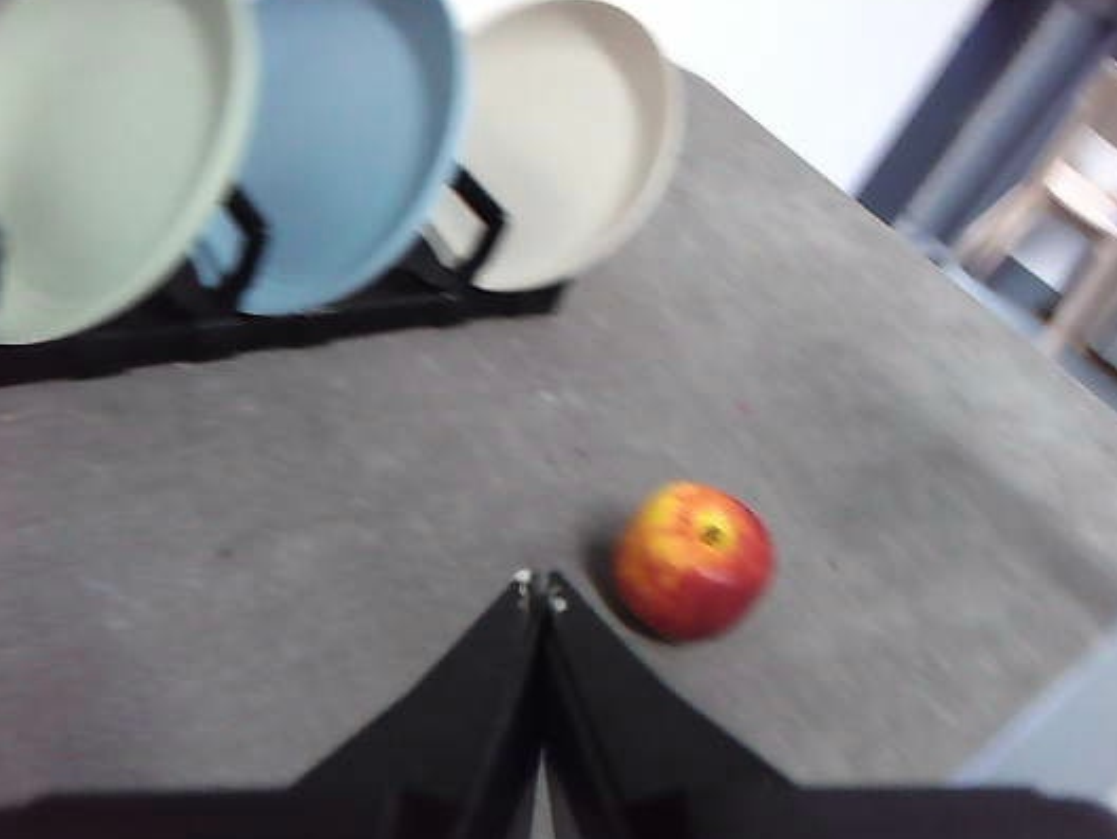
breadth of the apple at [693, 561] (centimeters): 7.0
